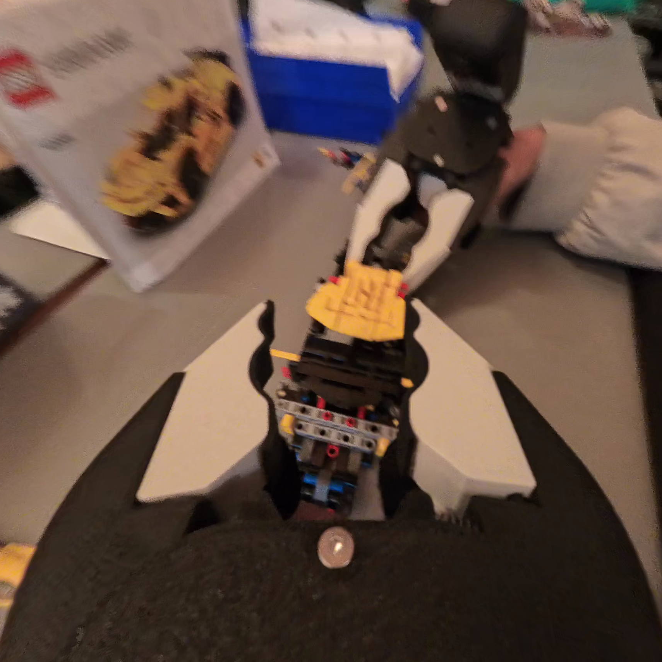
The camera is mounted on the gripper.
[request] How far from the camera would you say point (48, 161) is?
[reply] 22.0 centimeters.
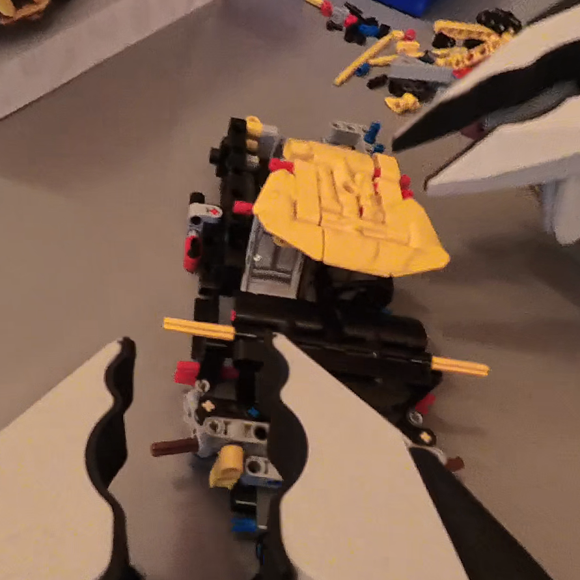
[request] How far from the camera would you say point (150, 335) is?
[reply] 21.9 centimeters.
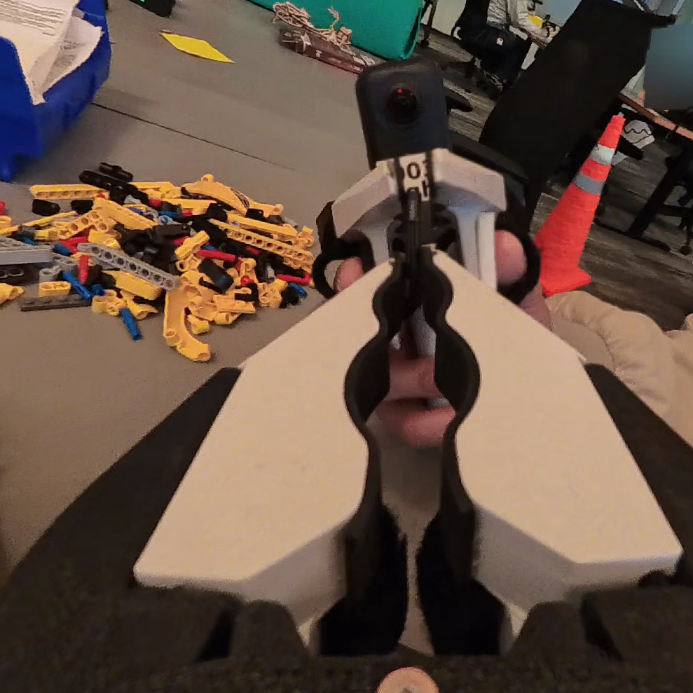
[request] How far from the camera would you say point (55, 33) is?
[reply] 46.4 centimeters.
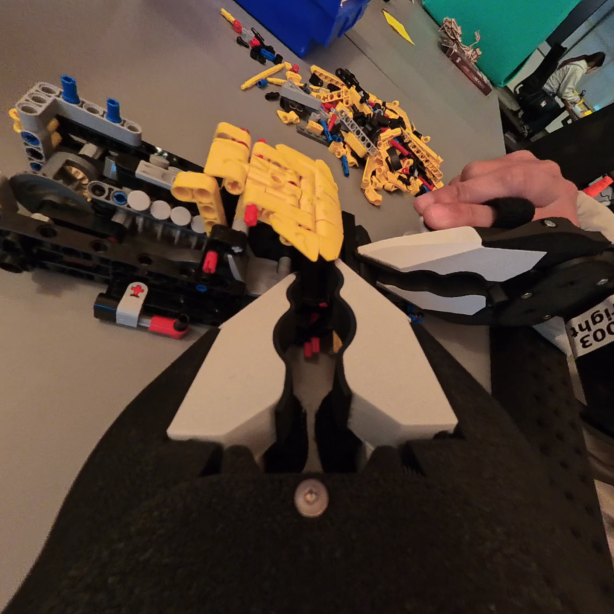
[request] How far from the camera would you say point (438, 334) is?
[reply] 24.0 centimeters.
